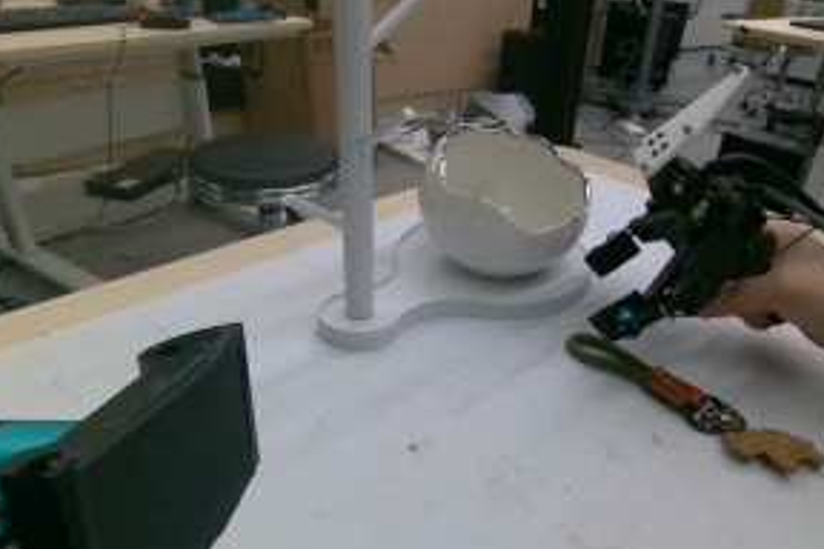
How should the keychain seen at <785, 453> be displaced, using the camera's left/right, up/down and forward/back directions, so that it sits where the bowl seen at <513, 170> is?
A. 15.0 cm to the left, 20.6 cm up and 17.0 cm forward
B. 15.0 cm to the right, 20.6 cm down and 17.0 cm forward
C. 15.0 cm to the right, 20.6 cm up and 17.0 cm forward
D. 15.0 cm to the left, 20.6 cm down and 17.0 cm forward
A.
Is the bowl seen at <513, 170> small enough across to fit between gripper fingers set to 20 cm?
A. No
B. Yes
B.
